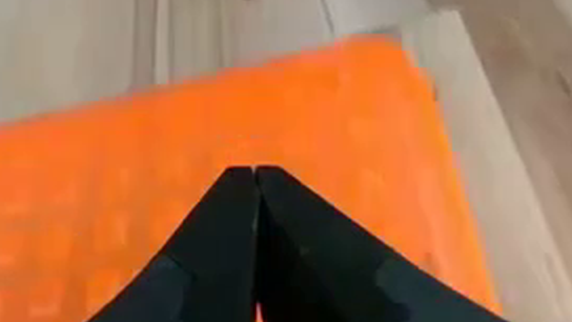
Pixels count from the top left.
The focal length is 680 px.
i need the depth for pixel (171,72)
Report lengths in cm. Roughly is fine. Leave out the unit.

30

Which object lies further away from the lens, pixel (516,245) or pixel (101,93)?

pixel (101,93)

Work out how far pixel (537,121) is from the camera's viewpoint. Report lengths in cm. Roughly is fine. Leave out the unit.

24

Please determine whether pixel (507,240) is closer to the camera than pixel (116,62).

Yes

